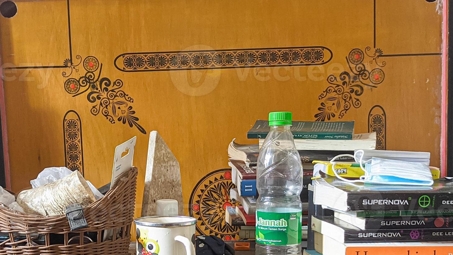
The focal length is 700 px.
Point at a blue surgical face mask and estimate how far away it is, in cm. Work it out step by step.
Location: (391, 171)
Edge pixels: (334, 169), (432, 175)
Span in the image = √((432 - 334)² + (175 - 169)²) = 98 px
Real span ≈ 13.2 cm
Distance from the camera = focal length · real span / span in the image = 700 · 13.2 / 98 = 94.3 cm
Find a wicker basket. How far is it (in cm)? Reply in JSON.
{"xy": [46, 232], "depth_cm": 97.7}
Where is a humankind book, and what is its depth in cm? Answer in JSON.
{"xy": [419, 253], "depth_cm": 91.0}
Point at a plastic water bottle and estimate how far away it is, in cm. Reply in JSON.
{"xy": [279, 200], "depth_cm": 102.6}
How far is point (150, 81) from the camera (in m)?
1.315
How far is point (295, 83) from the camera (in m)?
1.310
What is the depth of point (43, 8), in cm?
129.5
